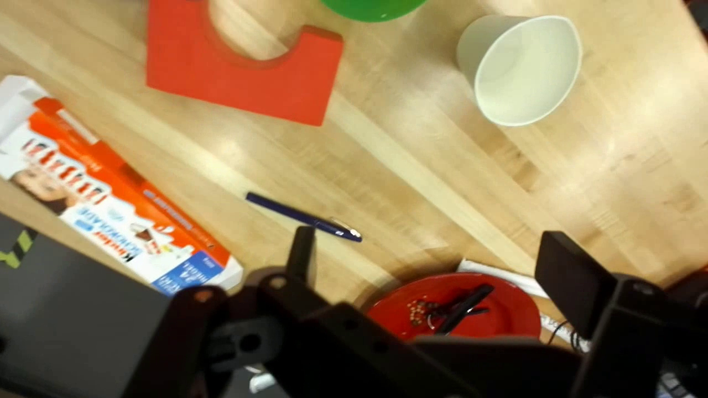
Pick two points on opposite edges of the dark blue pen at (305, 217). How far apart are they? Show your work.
True size: about 14.1 cm
Endpoints: (245, 195), (362, 239)
Size in the image = sqrt((362 - 245)^2 + (239 - 195)^2) = 125 px
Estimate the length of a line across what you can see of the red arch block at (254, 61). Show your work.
True size: about 15.3 cm
Endpoints: (147, 36), (334, 81)
Size in the image = sqrt((334 - 147)^2 + (81 - 36)^2) = 192 px
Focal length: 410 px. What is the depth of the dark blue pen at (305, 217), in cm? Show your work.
Depth = focal length * true size / size in the image = 410 * 14.1 / 125 = 46.2 cm
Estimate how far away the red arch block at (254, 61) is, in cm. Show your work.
Depth = focal length * true size / size in the image = 410 * 15.3 / 192 = 32.7 cm
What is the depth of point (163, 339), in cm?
8.9
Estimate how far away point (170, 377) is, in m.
0.079
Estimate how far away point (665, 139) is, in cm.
44.1
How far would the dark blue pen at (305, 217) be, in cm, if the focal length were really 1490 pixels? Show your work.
Depth = focal length * true size / size in the image = 1490 * 14.1 / 125 = 168.1 cm
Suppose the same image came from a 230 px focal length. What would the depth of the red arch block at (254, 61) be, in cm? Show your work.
Depth = focal length * true size / size in the image = 230 * 15.3 / 192 = 18.3 cm
